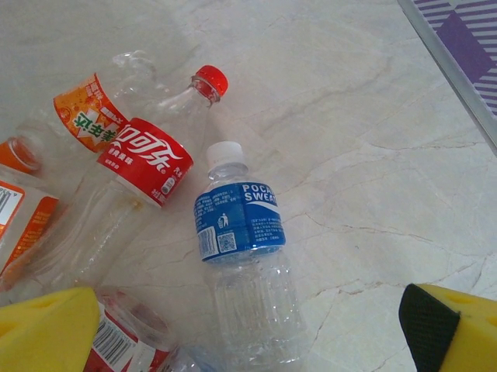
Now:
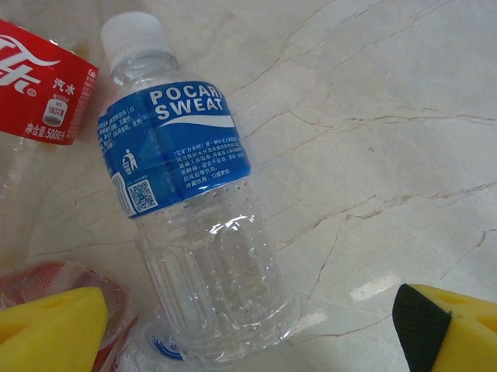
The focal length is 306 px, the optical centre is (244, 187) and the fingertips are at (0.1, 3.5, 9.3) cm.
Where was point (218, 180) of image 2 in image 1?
[272, 241]
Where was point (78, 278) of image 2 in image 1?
[133, 307]
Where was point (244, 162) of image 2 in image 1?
[284, 235]
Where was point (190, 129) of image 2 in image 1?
[261, 208]
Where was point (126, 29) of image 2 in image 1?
[228, 149]
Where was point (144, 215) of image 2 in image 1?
[225, 254]
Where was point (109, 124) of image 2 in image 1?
[213, 197]
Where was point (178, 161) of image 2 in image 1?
[253, 225]
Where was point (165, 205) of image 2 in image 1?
[241, 250]
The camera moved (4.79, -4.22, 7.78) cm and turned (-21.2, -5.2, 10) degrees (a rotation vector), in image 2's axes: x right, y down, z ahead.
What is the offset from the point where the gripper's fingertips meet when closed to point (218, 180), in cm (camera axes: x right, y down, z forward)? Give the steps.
In image 1: (272, 241)
Lens distortion: small
With the camera's turn undone = (272, 241) rotated by (21.2, 5.2, -10) degrees = (300, 119)
Shift in x = 300 - 218 = 82 px
Pixels from centre = 300 - 244 = 56 px
Depth = (focal length · move right - pixels from centre · move ahead) / shift = (306 · 4.79 - 56 · 7.78) / 82 = (1465.74 - 435.68) / 82 = 1030.06 / 82 = 12.6 cm
Right of the camera = (x - centre x) · depth / focal length = (218 - 244) · 12.6 / 306 = -1.1 cm
Down from the camera = (y - centre y) · depth / focal length = (180 - 187) · 12.6 / 306 = -0.3 cm
Offset = (right, down, depth) - fingertips = (-1.1, -0.3, 12.6) - (0.1, 3.5, 9.3) = (-1.2, -3.8, 3.3) cm
Between the fingers? no
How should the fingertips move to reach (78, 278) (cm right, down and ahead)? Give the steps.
In image 1: (133, 307)
Lens distortion: small
With the camera's turn undone = (133, 307) rotated by (21.2, 5.2, -10) degrees = (182, 200)
Shift in x = 182 - 78 = 104 px
Pixels from centre = 182 - 244 = -62 px
Depth = (focal length · move right - pixels from centre · move ahead) / shift = (306 · 4.79 - (-62) · 7.78) / 104 = (1465.74 - (-482.36)) / 104 = 1948.1 / 104 = 18.7 cm
Right of the camera ≈ -10.3 cm
Down from the camera ≈ 5.7 cm
Offset = (right, down, depth) - fingertips = (-10.3, 5.7, 18.7) - (0.1, 3.5, 9.3) = (-10.4, 2.2, 9.4) cm
Between the fingers? no
